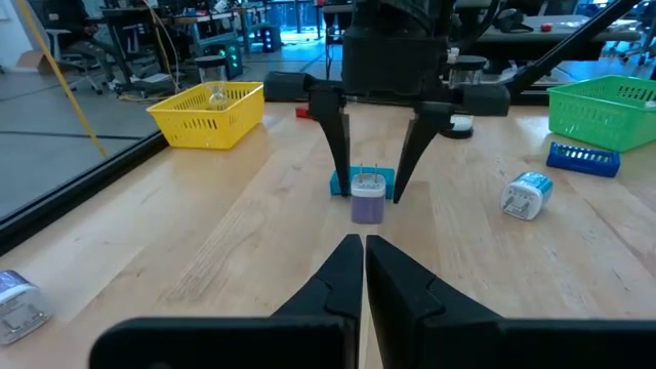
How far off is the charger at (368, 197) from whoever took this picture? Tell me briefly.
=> The distance between the lens and the charger at (368, 197) is 0.271 meters.
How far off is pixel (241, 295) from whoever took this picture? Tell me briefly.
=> The distance between the lens and pixel (241, 295) is 0.224 meters.
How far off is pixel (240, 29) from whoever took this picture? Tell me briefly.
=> The distance between the lens and pixel (240, 29) is 4.784 meters.
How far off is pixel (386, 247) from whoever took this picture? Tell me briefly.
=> The distance between the lens and pixel (386, 247) is 0.095 meters.
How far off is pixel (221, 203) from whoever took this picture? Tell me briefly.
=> The distance between the lens and pixel (221, 203) is 0.325 meters.
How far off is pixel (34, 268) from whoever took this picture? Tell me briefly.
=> The distance between the lens and pixel (34, 268) is 0.255 meters.
